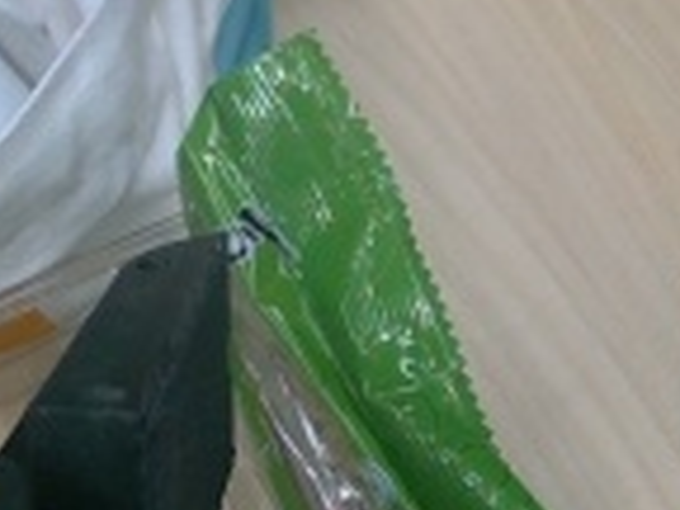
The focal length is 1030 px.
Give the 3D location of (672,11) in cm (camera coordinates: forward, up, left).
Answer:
(36.5, 8.8, -12.0)

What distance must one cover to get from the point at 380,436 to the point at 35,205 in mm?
100

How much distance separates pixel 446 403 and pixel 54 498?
9.5 cm

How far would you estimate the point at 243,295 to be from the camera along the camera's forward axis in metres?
0.176

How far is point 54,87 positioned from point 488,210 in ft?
0.529

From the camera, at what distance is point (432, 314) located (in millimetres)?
165

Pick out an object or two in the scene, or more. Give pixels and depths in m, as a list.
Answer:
- green packet (394, 370): 0.162 m

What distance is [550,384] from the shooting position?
314 millimetres

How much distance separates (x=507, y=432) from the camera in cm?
30.8

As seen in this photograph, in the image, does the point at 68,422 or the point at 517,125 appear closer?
the point at 68,422

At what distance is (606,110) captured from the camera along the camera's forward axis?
34.8 cm

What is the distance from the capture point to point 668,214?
0.337 m

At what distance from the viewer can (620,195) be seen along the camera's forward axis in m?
0.338

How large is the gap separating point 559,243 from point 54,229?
168mm

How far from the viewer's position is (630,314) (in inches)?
12.76

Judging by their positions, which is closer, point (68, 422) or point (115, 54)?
point (68, 422)

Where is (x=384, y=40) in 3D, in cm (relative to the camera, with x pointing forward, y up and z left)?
(34.8, 7.3, -1.6)

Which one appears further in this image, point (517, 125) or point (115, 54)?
point (517, 125)
